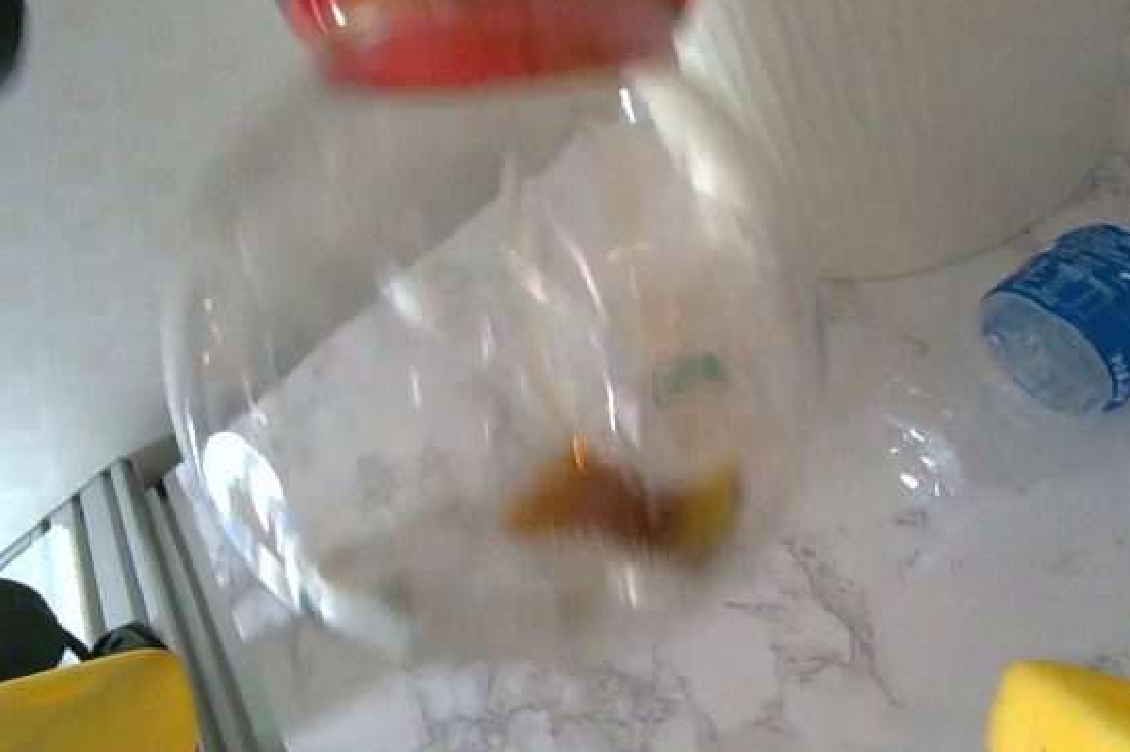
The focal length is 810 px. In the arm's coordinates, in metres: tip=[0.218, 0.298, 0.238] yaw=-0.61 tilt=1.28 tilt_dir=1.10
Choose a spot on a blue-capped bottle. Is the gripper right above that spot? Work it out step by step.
Blue-capped bottle: pixel (1100, 310)
Where the gripper would land: below the picture
Gap right in the picture ≈ 0.131 m
Gap up in the picture ≈ 0.190 m
Picture right, in the arm's axes = (cos(yaw), sin(yaw)) = (cos(-0.61), sin(-0.61)) = (0.820, -0.573)
Picture up, in the arm's axes = (-sin(yaw), cos(yaw)) = (0.573, 0.820)
Move = gap right × picture right + gap up × picture up = 0.131 × (0.820, -0.573) + 0.190 × (0.573, 0.820) = (0.216, 0.081) m
New position = tip + move = (0.218, 0.298) + (0.216, 0.081) = (0.434, 0.379) m
Length of the move = √(0.216² + 0.081²) = 0.231 m
Lined up (within 0.02 m)? 0.231 ≥ 0.02, so no
